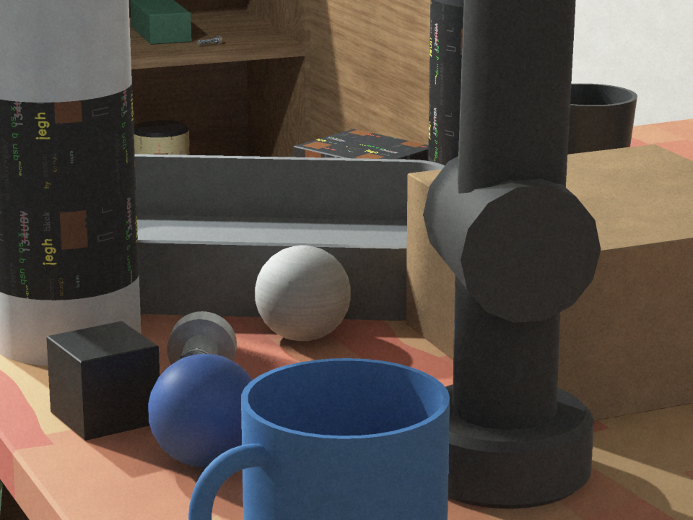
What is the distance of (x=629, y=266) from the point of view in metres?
0.983

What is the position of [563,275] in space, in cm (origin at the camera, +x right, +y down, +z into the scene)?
(10.1, 0.7, 87.5)

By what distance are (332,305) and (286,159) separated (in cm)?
25.9

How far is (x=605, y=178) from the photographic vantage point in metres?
1.104

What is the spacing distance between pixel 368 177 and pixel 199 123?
4.317ft

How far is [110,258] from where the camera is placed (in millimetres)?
1074

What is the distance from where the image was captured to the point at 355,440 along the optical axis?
785 mm

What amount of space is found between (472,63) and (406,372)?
144mm

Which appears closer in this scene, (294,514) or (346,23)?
(294,514)

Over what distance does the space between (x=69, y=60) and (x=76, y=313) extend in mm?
147

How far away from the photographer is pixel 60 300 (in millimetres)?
1068

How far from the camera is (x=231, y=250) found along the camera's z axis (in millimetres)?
1145

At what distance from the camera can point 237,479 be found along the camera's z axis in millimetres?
936

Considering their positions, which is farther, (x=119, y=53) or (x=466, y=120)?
(x=119, y=53)

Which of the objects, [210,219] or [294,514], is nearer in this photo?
[294,514]

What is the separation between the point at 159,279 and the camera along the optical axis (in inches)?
45.46

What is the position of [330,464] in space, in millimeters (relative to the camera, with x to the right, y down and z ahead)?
(-7, 86, 789)
